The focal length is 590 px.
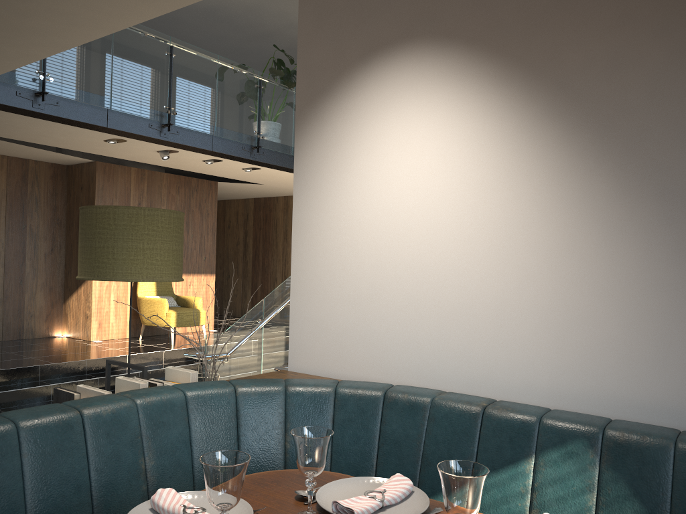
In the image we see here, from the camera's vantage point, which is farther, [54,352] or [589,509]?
[54,352]

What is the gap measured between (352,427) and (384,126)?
1.10 meters

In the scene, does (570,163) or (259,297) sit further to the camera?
(259,297)

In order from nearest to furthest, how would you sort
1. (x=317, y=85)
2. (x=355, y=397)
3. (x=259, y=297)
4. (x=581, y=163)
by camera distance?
(x=581, y=163) → (x=355, y=397) → (x=317, y=85) → (x=259, y=297)

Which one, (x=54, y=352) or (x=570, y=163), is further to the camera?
(x=54, y=352)

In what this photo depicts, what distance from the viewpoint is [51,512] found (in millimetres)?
1486

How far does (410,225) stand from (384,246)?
13cm

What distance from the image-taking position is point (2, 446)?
4.71 ft

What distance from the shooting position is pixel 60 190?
925cm

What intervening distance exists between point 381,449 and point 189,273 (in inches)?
347

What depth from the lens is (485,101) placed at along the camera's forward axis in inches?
78.7

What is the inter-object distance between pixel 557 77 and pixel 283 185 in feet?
30.5

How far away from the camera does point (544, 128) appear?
1.88 meters

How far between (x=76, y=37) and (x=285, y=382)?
3.09 m

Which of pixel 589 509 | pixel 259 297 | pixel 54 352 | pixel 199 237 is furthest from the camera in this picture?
pixel 259 297

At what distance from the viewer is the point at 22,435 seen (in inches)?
58.3

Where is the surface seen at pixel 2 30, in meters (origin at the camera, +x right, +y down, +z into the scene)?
(-2.20, -1.52, 3.84)

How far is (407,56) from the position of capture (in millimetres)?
2181

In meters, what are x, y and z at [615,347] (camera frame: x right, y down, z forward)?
(0.80, 0.24, 1.74)

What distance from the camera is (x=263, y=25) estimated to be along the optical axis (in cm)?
1131

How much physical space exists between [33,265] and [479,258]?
8.63m

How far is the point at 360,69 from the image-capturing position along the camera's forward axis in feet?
7.57

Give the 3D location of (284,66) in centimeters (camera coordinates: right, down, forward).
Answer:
(-93, -316, 945)
